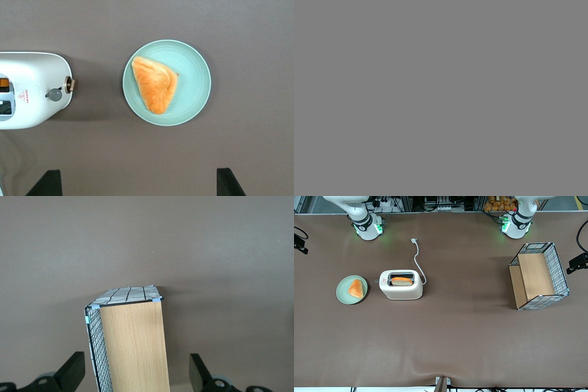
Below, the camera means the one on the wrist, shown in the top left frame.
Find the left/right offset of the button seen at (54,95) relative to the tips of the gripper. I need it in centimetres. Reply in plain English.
Maybe 18.2 cm to the left.
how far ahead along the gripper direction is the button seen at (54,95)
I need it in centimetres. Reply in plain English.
Still 32.9 cm.
